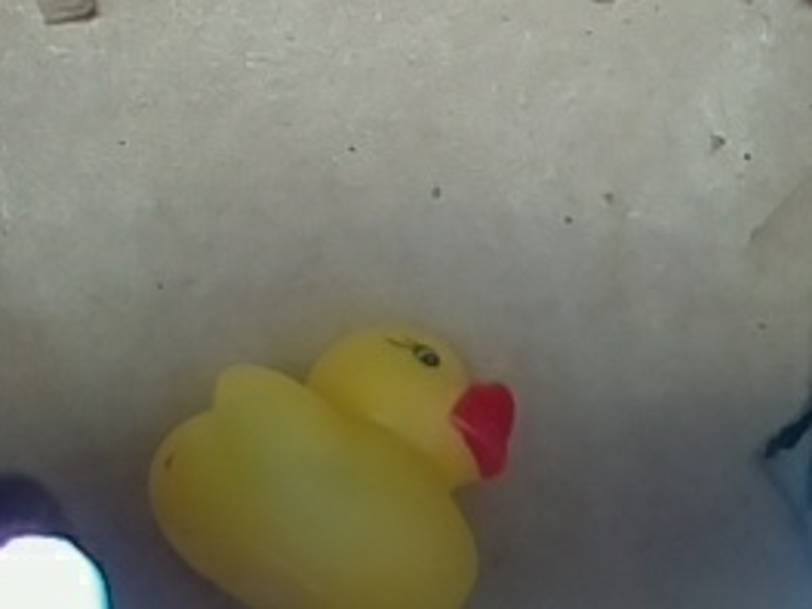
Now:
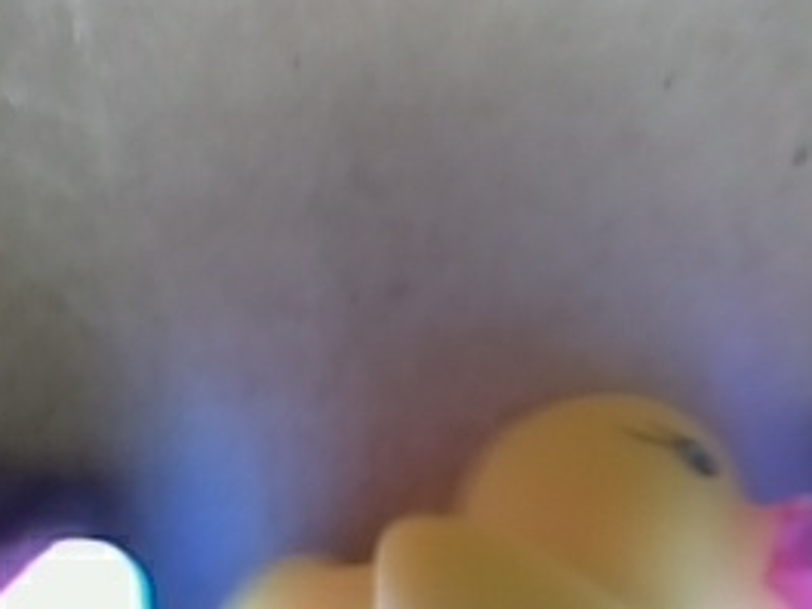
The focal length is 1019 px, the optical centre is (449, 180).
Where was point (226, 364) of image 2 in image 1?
[82, 328]
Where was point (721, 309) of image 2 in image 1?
[389, 286]
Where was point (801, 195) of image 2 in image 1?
[436, 215]
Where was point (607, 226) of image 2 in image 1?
[316, 237]
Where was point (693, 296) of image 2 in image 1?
[372, 279]
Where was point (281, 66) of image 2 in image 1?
[113, 144]
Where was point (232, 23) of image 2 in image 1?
[82, 119]
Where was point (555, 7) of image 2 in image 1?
[279, 106]
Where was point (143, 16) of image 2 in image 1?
[28, 117]
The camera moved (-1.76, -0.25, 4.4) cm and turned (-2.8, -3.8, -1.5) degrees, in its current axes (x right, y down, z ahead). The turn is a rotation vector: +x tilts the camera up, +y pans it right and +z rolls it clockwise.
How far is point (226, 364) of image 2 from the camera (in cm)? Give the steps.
Same point in image 1: (82, 328)
Lens distortion: small
Without the rotation = (82, 328) rotated by (2.8, 3.8, 1.5) degrees = (156, 266)
Parallax in y = 266 - 364 = -98 px
Pixels from centre = 266 - 180 = 86 px
Depth = (focal length * move down - pixels from centre * move ahead) / parallax = (1019 * (-0.25) - 86 * 4.4) / (-98) = (-254.75 - 378.4) / (-98) = -633.15 / (-98) = 6.5 cm
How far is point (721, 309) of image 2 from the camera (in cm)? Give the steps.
Same point in image 1: (389, 286)
Lens distortion: small
Without the rotation = (389, 286) rotated by (2.8, 3.8, 1.5) degrees = (455, 235)
Parallax in x = 455 - 721 = -266 px
Pixels from centre = 455 - 449 = 6 px
Depth = (focal length * move right - pixels from centre * move ahead) / parallax = (1019 * (-1.76) - 6 * 4.4) / (-266) = (-1793.44 - 26.4) / (-266) = -1819.84 / (-266) = 6.8 cm
